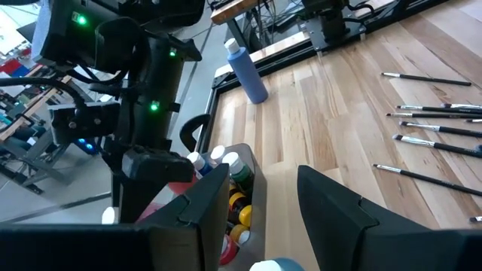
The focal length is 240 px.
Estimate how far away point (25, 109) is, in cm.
272.7
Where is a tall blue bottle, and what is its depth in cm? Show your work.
Pixel: (239, 60)
Edges: (229, 40), (260, 101)
Size in the image = √((260 - 229)² + (101 - 40)²) = 68 px
Real size ≈ 16.4 cm
Depth = focal length × real size / size in the image = 240 × 16.4 / 68 = 57.9 cm
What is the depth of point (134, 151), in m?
0.21
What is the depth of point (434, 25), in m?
0.51
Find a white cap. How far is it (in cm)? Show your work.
Pixel: (235, 168)
Edges: (227, 154), (240, 171)
Size in the image = √((240 - 227)² + (171 - 154)²) = 21 px
Real size ≈ 3.1 cm
Depth = focal length × real size / size in the image = 240 × 3.1 / 21 = 35.4 cm
